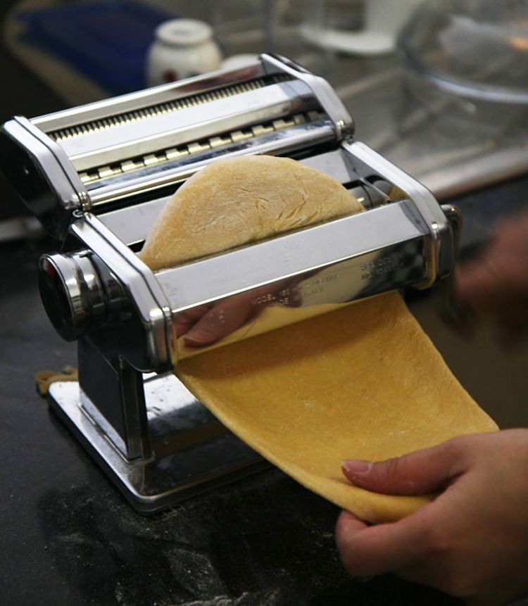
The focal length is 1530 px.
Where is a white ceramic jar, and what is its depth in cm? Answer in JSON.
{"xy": [181, 51], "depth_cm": 144.3}
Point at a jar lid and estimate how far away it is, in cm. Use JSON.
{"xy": [184, 32], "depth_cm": 145.1}
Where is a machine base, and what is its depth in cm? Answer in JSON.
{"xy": [171, 443], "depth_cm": 99.8}
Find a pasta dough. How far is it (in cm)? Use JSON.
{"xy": [329, 385], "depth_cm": 93.8}
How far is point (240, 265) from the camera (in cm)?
88.7
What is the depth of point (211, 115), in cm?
99.0
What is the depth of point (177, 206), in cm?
89.3
